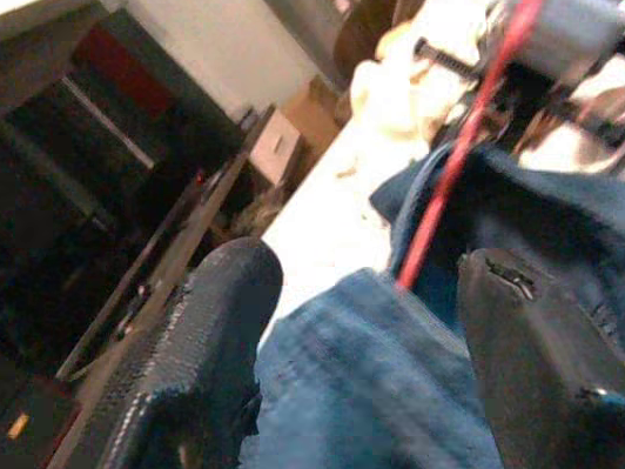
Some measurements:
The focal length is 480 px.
Question: How far is point [306, 221] away from point [380, 99]?
A: 432 mm
B: 235 mm
Answer: B

Question: How far apart are point [579, 167] and point [596, 294] in real space, point to point?
A: 358 mm
B: 171 mm
C: 247 mm
D: 118 mm
Answer: B

Question: Checking: how far is point [596, 294] from my camera right now?
A: 255 mm
B: 539 mm
C: 120 mm
Answer: A

